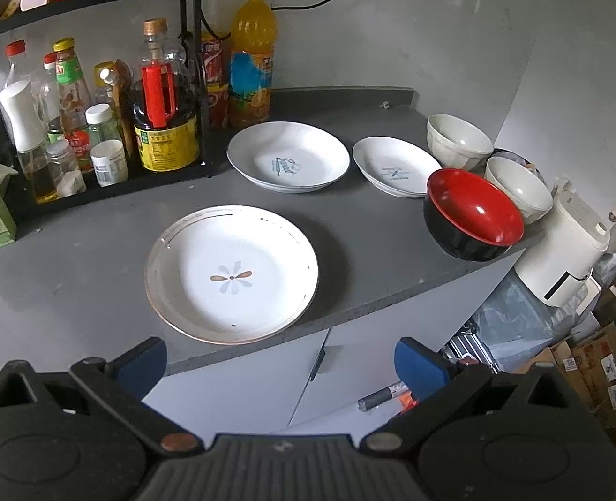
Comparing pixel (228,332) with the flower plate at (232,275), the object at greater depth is the flower plate at (232,275).
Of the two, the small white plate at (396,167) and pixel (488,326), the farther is pixel (488,326).
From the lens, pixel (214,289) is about 0.393 meters away.
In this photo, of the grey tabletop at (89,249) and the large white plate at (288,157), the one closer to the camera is the grey tabletop.
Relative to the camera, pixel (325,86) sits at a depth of 0.737 meters.
